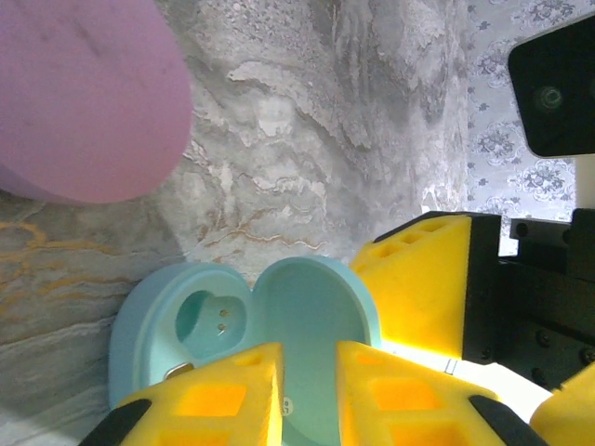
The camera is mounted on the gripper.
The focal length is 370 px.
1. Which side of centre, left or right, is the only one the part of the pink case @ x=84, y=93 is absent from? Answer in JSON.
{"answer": "right"}
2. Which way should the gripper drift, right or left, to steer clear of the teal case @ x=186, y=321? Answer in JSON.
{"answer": "right"}
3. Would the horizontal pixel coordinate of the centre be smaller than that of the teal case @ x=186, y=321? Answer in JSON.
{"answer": "no"}
